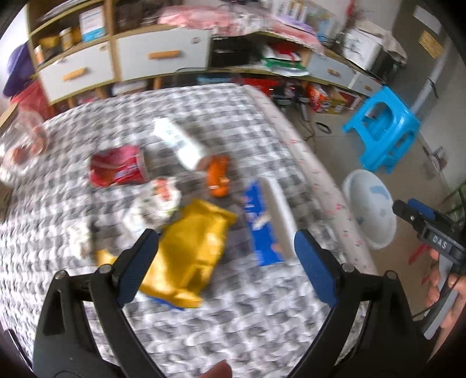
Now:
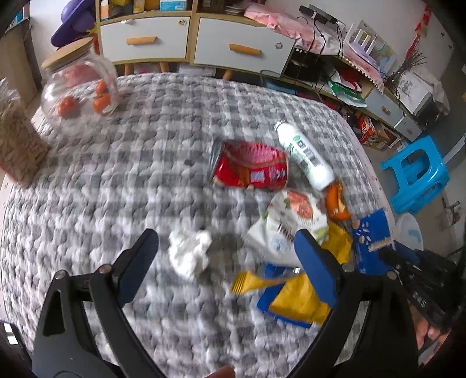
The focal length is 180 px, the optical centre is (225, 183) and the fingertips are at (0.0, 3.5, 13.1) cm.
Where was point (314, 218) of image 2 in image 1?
[173, 199]
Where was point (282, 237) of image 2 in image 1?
[142, 222]
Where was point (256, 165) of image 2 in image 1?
[120, 165]
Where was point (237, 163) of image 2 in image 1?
[105, 168]
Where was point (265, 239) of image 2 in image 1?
[131, 225]
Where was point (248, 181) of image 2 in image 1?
[113, 180]
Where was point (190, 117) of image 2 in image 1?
[91, 140]
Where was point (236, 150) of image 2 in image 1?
[104, 158]
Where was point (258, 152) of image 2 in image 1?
[124, 154]
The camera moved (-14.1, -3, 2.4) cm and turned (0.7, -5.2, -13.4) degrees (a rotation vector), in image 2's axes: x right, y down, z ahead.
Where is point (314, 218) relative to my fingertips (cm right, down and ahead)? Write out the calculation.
In image 1: (173, 199)
Lens distortion: too large to triangulate
Depth ≈ 17.4 cm
Right of the camera ≈ 9.6 cm
Down from the camera ≈ 3.8 cm
From the fingertips = (right, down, depth) - fingertips = (9.6, 3.8, 17.4) - (0.0, 3.5, 13.1) = (9.6, 0.3, 4.3) cm
If I closed now, would that point be between the fingertips? no
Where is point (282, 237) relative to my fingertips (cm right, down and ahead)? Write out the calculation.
In image 1: (142, 222)
Lens distortion: too large to triangulate
Depth ≈ 16.5 cm
Right of the camera ≈ 5.6 cm
Down from the camera ≈ 5.4 cm
From the fingertips = (right, down, depth) - fingertips = (5.6, 5.4, 16.5) - (0.0, 3.5, 13.1) = (5.6, 1.9, 3.4) cm
If I closed now, would that point be between the fingertips? no
